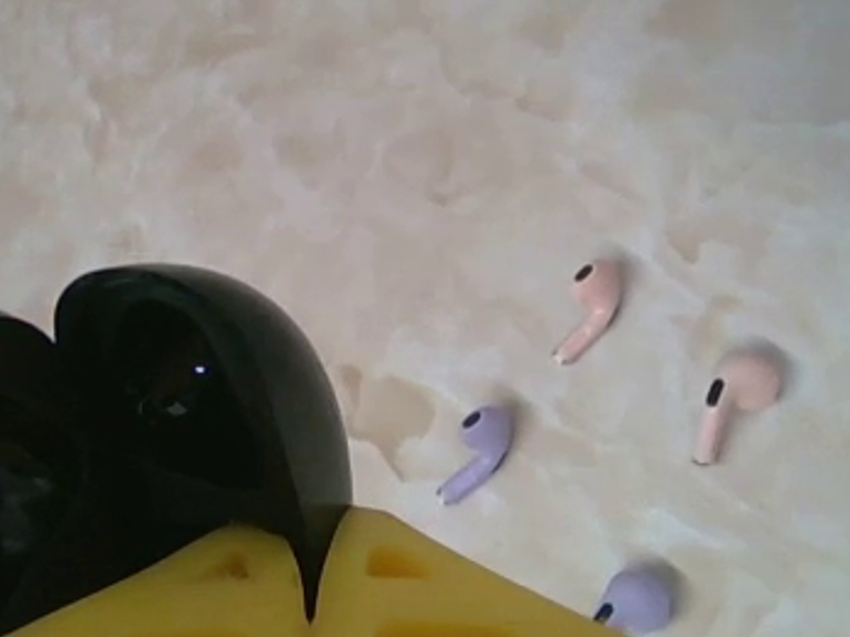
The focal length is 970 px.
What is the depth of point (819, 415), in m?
0.25
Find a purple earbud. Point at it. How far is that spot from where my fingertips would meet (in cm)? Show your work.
Where the fingertips would meet: pixel (315, 570), depth ≈ 9.3 cm
Purple earbud: pixel (486, 429), depth ≈ 28.4 cm
Forward = object depth - fingertip depth = 28.4 - 9.3 = 19.1 cm
Right of the fingertips ≈ 5.1 cm
Down from the fingertips ≈ 3.1 cm
Straight-line distance = √(forward² + right² + down²) = √(19.1² + 5.1² + 3.1²) = 20.0 cm
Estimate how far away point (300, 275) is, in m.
0.36
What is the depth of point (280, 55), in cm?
41.3
